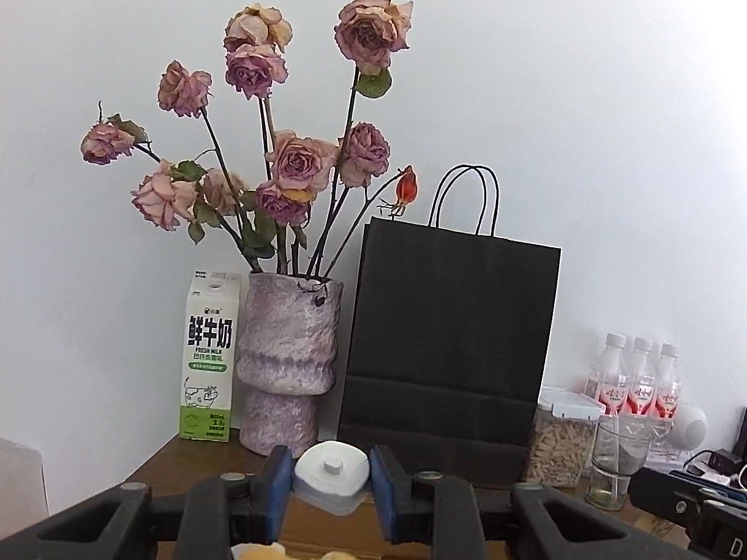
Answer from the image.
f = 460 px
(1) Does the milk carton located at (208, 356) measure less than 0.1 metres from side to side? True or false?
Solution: true
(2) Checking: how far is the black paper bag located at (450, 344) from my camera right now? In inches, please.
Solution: 22.3 inches
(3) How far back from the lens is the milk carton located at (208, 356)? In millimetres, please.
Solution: 605 millimetres
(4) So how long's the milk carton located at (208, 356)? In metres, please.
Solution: 0.236 metres
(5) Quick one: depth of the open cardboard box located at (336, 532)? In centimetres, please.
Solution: 39.2 centimetres
